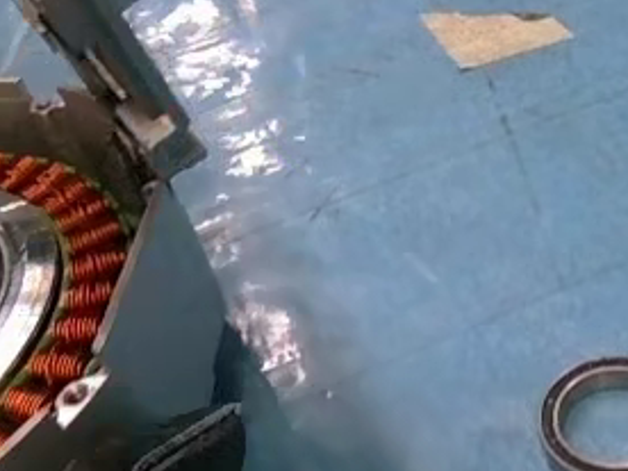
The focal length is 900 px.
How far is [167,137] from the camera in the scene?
4.54 inches

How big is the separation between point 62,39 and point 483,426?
0.07 m

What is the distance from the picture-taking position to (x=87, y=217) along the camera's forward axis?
0.13 m

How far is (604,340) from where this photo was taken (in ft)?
0.41

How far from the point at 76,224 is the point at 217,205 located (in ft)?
0.16

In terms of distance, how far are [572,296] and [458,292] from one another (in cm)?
1.8

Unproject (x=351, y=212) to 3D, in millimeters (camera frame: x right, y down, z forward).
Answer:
(7, -4, 161)

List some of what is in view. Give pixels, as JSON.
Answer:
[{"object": "tiny black O-ring", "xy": [620, 426]}]

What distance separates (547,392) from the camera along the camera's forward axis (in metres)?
0.12

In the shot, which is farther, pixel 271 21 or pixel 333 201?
pixel 271 21

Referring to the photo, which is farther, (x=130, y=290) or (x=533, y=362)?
(x=533, y=362)

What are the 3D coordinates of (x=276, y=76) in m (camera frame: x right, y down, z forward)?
(-0.007, -0.034, 0.204)

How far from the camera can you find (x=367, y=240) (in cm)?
15.3

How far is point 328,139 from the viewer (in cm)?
17.9

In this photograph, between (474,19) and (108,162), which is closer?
(108,162)

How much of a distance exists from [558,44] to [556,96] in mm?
20

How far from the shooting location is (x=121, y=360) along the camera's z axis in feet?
0.31

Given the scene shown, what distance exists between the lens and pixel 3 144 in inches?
5.72
